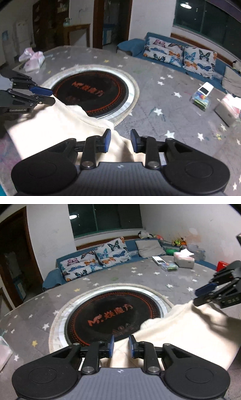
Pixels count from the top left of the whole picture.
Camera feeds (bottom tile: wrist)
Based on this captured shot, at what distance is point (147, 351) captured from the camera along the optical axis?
8.6cm

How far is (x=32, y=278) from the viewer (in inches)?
102.86

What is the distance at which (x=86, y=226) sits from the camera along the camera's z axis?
2069 millimetres

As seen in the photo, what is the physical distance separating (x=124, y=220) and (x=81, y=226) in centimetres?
118.1

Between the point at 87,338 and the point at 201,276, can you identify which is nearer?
the point at 87,338

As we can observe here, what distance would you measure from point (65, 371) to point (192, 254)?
2.082 ft

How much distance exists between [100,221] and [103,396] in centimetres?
312.8

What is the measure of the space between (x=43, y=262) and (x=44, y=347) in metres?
2.03

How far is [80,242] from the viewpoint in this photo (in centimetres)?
196.8

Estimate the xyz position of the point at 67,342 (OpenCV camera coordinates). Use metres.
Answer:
(-0.114, 0.069, 0.213)

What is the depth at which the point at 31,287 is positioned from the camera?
2710 mm

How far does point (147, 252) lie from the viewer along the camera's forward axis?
79.93 inches

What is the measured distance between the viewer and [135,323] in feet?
0.77

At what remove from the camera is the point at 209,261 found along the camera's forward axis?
5.008 ft

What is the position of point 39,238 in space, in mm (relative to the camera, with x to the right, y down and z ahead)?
(-1428, -1250, 1241)

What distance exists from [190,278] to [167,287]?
13.9 centimetres

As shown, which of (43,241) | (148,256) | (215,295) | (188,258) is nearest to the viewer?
(215,295)

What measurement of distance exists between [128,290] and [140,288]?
0.132 feet

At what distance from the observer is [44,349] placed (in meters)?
0.20

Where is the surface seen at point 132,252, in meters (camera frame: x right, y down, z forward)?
(0.230, -1.158, 2.061)

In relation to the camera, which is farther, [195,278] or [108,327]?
[195,278]

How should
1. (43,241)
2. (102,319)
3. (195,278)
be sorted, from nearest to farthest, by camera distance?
(102,319) < (195,278) < (43,241)

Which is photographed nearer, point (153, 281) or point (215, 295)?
point (215, 295)
